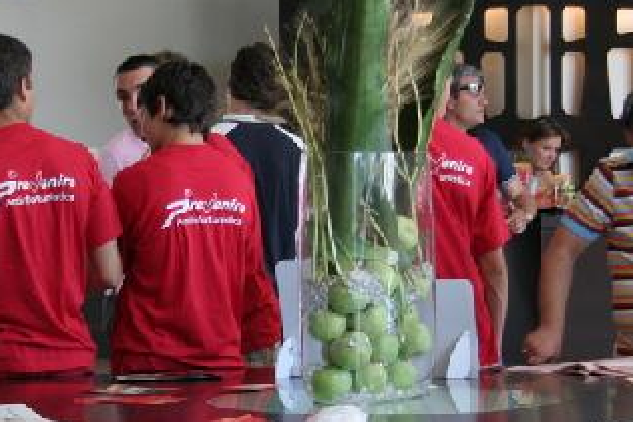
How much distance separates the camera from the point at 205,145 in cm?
563

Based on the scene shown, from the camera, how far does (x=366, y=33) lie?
418 cm

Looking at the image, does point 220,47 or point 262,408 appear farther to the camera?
point 220,47

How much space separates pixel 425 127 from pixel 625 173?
4.91 feet

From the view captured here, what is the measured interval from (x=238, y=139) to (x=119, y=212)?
1.08 metres

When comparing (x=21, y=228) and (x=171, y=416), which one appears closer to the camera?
(x=171, y=416)

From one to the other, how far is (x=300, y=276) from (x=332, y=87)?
0.36m

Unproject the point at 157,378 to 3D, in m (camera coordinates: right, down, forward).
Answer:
(-0.34, 0.36, 4.86)

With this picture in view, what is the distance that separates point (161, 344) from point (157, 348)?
1 centimetres

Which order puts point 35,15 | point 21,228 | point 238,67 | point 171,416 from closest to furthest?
point 171,416 → point 21,228 → point 238,67 → point 35,15

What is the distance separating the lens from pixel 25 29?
13090mm

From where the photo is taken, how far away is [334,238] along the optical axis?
4.20 meters

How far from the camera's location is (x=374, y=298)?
4161 millimetres

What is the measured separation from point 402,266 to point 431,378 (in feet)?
1.24

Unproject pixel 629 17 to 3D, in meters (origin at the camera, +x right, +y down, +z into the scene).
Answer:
(1.90, -1.18, 13.83)

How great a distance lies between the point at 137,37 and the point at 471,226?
26.2 feet

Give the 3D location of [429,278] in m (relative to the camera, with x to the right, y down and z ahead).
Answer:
(0.21, 0.13, 4.27)

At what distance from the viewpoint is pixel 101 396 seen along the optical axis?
14.6ft

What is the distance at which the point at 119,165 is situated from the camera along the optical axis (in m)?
7.71

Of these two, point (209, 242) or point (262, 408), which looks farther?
point (209, 242)

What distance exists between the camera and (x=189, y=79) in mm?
5595

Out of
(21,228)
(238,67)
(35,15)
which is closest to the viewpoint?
(21,228)

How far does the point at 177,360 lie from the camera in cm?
545
